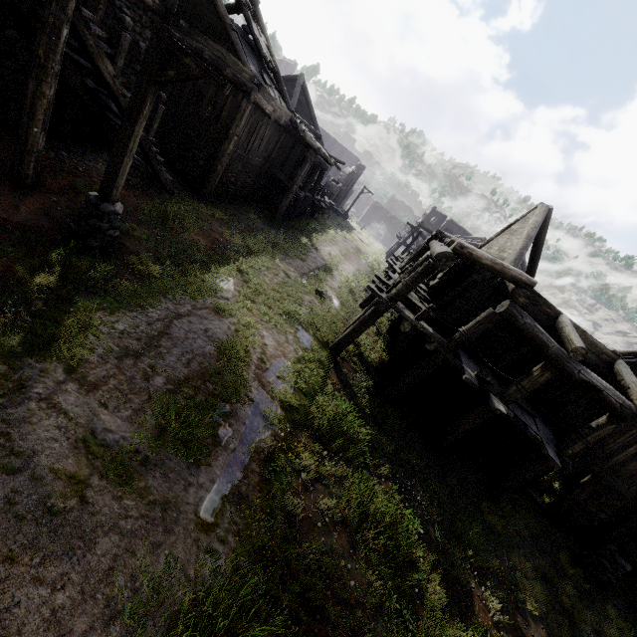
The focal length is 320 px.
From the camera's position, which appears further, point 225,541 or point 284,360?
point 284,360

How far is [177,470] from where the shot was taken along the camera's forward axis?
460 centimetres

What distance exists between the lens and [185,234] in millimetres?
10828

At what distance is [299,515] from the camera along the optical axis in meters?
5.46

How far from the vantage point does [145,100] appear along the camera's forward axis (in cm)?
615

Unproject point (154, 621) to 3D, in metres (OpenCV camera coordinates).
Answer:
(-1.68, 3.11, 3.26)

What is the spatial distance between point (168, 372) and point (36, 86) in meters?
6.68

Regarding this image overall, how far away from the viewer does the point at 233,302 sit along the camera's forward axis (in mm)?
9391

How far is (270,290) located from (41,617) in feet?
31.7

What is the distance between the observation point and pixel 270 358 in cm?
830

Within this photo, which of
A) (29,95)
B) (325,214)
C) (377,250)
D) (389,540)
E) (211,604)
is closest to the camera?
(211,604)

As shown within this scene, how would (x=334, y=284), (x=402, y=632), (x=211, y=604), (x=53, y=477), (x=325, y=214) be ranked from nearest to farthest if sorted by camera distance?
(x=211, y=604) < (x=53, y=477) < (x=402, y=632) < (x=334, y=284) < (x=325, y=214)

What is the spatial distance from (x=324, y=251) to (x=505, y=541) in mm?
17065

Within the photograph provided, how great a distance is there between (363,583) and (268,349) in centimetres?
529

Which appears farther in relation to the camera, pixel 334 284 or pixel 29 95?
pixel 334 284

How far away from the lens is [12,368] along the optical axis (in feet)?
14.2

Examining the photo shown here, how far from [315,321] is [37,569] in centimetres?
939

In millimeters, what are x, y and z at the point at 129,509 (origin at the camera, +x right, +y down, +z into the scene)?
(-2297, 2321, 3879)

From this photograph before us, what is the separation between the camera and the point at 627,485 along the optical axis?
448 inches

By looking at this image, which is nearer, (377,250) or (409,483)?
(409,483)

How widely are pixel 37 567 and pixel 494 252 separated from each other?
55.5 ft

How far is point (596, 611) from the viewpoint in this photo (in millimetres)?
9344

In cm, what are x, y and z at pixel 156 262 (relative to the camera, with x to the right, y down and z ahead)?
(-440, -153, 866)
